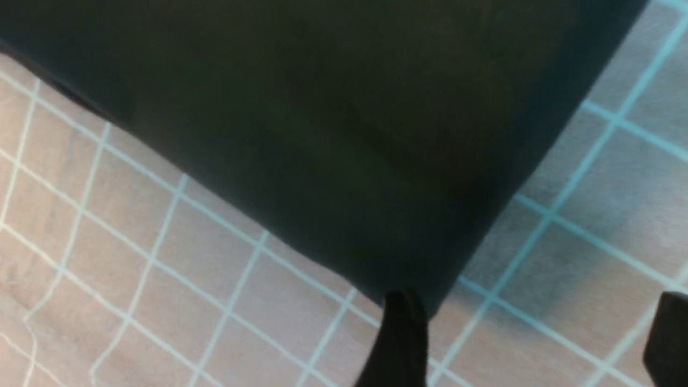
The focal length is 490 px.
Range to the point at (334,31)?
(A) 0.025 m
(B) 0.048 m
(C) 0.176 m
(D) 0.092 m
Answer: (C) 0.176 m
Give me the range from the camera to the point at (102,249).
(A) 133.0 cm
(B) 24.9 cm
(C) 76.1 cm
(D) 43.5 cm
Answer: (B) 24.9 cm
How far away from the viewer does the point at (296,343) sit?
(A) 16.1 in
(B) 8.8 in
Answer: (B) 8.8 in
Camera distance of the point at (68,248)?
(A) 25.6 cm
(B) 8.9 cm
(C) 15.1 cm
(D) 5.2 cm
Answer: (A) 25.6 cm
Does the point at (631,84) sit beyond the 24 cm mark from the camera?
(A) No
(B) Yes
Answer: (A) No
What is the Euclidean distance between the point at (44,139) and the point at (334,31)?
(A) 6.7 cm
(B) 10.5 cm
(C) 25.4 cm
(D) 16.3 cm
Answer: (D) 16.3 cm
